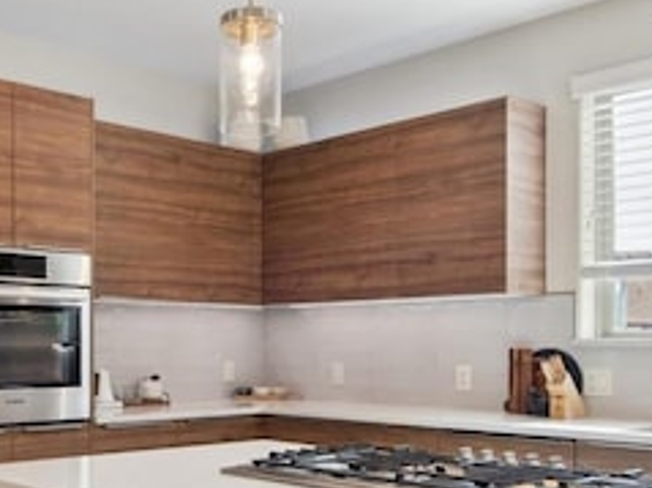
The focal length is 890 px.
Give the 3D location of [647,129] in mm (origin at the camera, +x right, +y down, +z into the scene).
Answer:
(1300, -453, 4022)

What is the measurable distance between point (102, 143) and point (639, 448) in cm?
257

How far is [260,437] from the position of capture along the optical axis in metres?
4.34

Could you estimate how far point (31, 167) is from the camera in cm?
364

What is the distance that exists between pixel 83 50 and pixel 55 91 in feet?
1.76

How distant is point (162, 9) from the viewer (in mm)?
3944

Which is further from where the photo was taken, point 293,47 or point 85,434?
point 293,47

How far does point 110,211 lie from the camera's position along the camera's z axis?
409 centimetres

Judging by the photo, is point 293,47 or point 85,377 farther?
point 293,47

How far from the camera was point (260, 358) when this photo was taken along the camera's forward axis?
521 centimetres

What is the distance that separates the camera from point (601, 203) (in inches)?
162

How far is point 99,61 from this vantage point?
457cm

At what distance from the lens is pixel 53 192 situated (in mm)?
3706

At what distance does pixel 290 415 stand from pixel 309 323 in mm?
923

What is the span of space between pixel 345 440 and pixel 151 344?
1.23 meters

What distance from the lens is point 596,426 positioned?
3.46 metres

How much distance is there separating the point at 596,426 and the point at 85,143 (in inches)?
93.6

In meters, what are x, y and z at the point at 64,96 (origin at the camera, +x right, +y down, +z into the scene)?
(-1.15, -0.64, 3.82)

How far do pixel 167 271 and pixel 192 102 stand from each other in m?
1.16

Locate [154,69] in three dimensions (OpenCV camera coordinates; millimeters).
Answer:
(-937, -923, 4797)

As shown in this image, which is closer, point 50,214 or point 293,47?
point 50,214
